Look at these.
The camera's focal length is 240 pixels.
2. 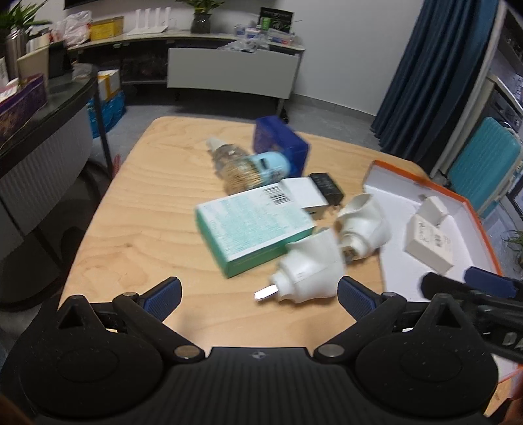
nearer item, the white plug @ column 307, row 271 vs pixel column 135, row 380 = pixel column 135, row 380
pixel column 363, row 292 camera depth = 11.4 cm
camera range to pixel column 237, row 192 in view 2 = 27.3 cm
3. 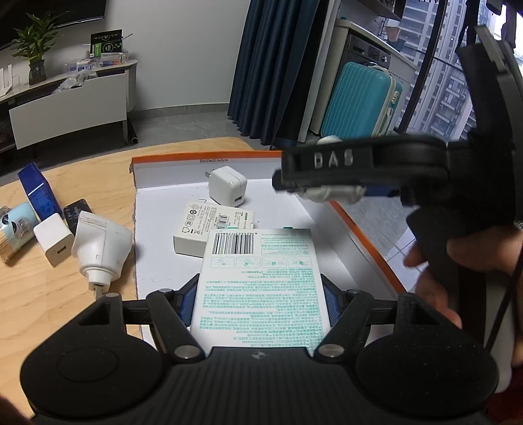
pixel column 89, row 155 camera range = 100.8 cm
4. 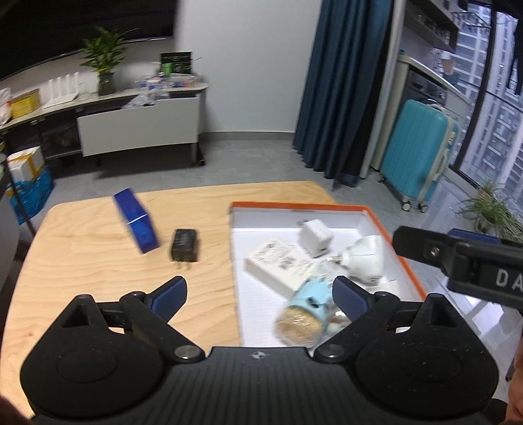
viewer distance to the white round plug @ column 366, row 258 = 29.3 cm
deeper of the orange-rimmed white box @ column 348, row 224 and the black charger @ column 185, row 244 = the orange-rimmed white box
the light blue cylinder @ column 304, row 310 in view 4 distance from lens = 22.7 cm
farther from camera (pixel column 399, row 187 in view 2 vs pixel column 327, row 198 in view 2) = pixel column 399, row 187 in view 2
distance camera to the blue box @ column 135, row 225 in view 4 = 28.3 cm
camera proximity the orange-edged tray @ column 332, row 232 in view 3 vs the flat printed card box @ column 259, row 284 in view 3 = the flat printed card box
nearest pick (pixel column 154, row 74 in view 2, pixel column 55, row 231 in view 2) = pixel column 55, row 231 in view 2
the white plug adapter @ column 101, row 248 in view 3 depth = 17.5 cm
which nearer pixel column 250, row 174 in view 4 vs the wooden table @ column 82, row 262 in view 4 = the wooden table @ column 82, row 262 in view 4
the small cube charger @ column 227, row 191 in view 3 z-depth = 28.1 cm
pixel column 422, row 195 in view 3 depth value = 8.8 cm
